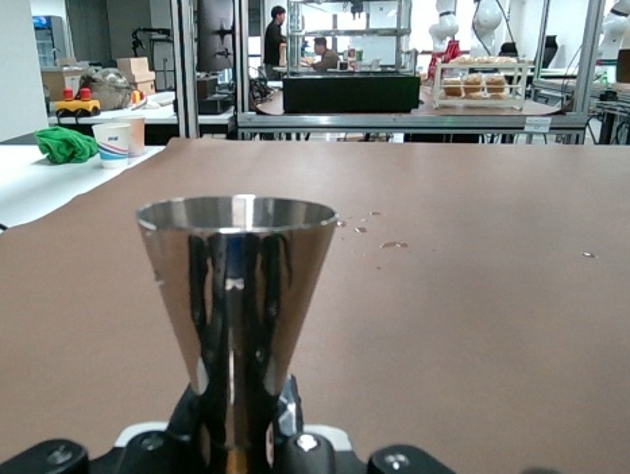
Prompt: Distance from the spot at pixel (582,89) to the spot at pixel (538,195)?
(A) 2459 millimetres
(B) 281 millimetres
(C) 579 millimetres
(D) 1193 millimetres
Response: D

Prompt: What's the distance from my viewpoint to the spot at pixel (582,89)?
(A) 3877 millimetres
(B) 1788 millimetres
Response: B

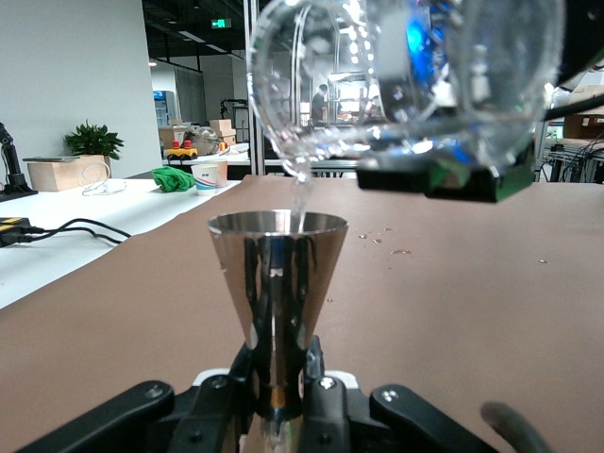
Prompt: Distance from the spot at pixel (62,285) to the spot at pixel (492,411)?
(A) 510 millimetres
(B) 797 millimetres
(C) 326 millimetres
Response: A

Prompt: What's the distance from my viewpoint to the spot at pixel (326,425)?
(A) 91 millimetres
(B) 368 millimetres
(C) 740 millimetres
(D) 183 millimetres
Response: A

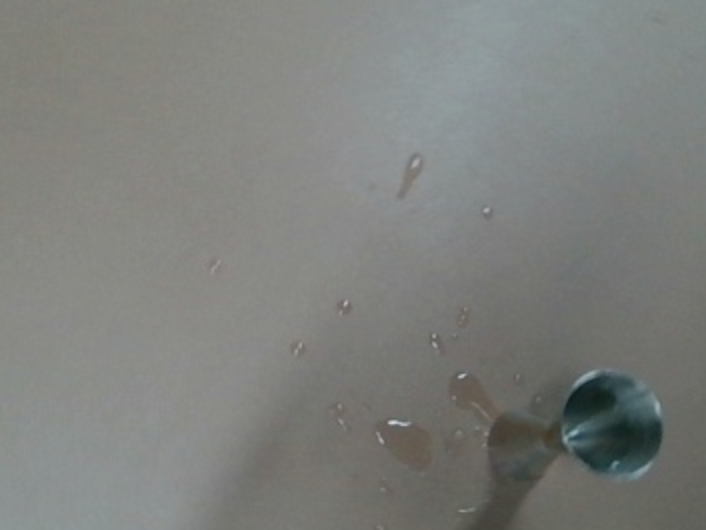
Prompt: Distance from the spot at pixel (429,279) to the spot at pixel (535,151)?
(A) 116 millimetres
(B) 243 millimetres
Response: A

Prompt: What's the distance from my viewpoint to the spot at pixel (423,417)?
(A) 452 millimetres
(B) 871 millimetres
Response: A

